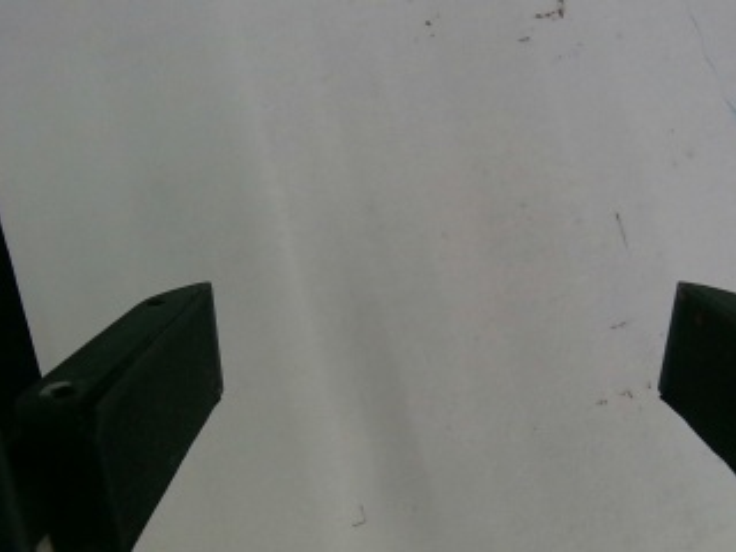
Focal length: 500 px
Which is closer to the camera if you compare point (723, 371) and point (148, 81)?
Point (723, 371).

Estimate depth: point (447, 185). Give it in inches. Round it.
8 inches.

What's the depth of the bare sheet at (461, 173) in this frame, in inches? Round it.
8 inches.

